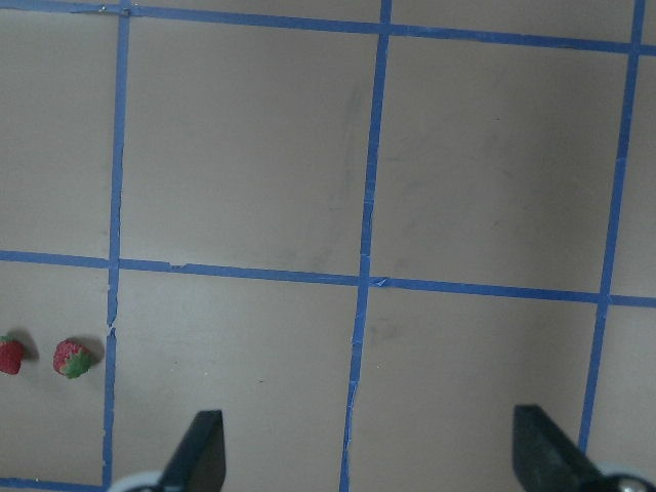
In reality, the strawberry at 72,361 is 3.3 centimetres wide.
